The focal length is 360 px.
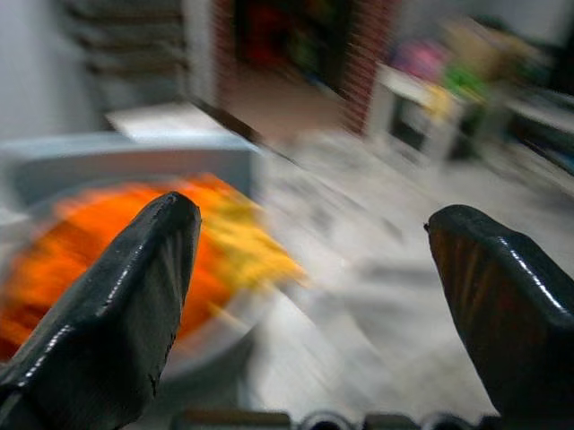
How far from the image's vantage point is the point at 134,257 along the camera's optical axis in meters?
0.07

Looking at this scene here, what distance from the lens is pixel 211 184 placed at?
0.48 metres

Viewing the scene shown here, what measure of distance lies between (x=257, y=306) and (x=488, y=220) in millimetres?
312

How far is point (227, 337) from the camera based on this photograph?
1.133 ft

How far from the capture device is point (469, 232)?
0.08 m

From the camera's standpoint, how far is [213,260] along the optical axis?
1.267ft

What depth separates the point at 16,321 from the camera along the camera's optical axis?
0.31 metres

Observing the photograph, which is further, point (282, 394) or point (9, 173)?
point (282, 394)

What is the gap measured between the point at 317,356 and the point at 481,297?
35.98 inches

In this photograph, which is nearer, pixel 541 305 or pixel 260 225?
pixel 541 305

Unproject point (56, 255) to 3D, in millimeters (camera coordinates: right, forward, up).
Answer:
(-252, 393, -47)

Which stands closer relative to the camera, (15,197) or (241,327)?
(241,327)

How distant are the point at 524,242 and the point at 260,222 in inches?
14.52

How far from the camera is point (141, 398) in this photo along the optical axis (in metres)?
0.07

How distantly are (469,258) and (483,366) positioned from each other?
0.077 feet

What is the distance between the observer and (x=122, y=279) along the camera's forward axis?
6.2 cm

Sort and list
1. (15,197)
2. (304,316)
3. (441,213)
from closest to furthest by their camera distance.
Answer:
(441,213) → (15,197) → (304,316)

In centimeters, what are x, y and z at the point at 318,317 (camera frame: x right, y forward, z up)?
(8.9, 101.1, -29.5)

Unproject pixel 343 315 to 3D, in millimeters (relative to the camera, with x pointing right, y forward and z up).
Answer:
(160, 1020, -293)

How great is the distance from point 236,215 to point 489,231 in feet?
1.19

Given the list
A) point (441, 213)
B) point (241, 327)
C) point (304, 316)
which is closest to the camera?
point (441, 213)

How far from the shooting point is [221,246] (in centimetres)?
40.1
